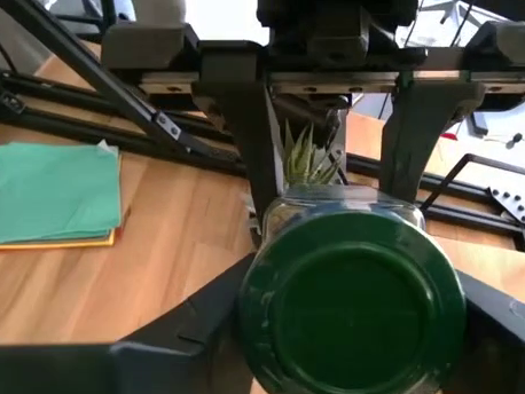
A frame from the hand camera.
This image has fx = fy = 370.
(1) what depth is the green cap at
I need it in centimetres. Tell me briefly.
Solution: The estimated depth of the green cap from the camera is 7.3 cm.
